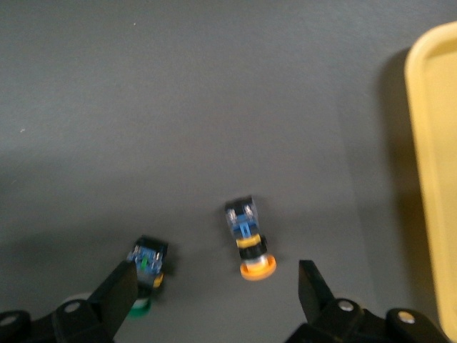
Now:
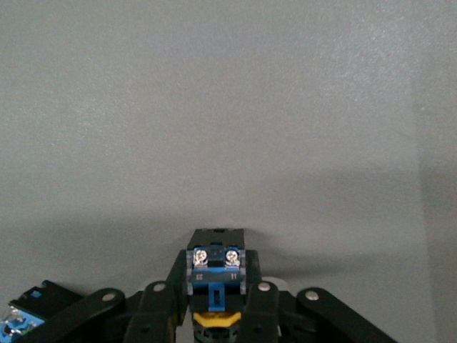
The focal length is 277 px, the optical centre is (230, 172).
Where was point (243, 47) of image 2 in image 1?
[240, 93]
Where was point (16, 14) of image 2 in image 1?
[109, 88]
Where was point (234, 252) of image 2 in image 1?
[247, 205]
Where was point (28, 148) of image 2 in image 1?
[123, 163]
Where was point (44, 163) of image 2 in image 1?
[133, 170]
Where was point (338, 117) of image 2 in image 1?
[297, 127]
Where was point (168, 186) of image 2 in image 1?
[206, 176]
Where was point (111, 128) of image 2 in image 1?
[170, 146]
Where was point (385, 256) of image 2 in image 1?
[332, 201]
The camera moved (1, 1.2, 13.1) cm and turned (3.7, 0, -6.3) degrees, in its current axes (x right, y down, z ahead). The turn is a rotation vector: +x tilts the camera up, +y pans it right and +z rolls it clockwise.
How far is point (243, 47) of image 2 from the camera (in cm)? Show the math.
Same point in image 1: (240, 93)
Lens distortion: small
With the camera's turn undone = (240, 93) rotated by (-3.7, 0, 6.3) degrees = (247, 114)
Shift in y = 114 - 47 = 67 px
Pixels from centre = 114 - 172 = -58 px
Depth = (focal length × move down - pixels from centre × move ahead) / shift = (277 × 1.2 - (-58) × 13.1) / 67 = (332.4 - (-759.8)) / 67 = 1092.2 / 67 = 16.3 cm
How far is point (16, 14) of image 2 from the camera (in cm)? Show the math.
Same point in image 1: (109, 88)
Lens distortion: small
With the camera's turn undone = (109, 88) rotated by (-3.7, 0, 6.3) degrees = (120, 95)
Shift in x = 120 - 16 = 104 px
Pixels from centre = 120 - 230 = -110 px
Depth = (focal length × move right - pixels from centre × move ahead) / shift = (277 × 1 - (-110) × 13.1) / 104 = (277 - (-1441)) / 104 = 1718 / 104 = 16.5 cm
